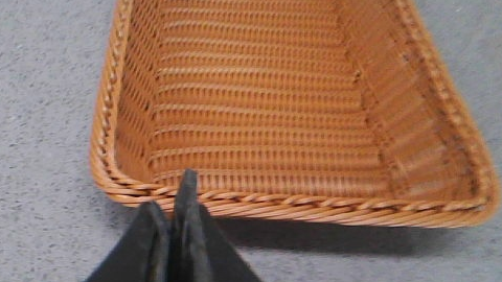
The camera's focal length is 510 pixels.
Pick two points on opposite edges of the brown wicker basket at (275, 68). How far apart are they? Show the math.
Real size ~ 24.2 cm
Edge pixels: (106, 58), (450, 79)
Size in pixels = sqrt((450 - 106)**2 + (79 - 58)**2) = 345 px
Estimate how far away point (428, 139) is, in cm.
35.4
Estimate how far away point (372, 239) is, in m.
0.349
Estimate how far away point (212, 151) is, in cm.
37.6
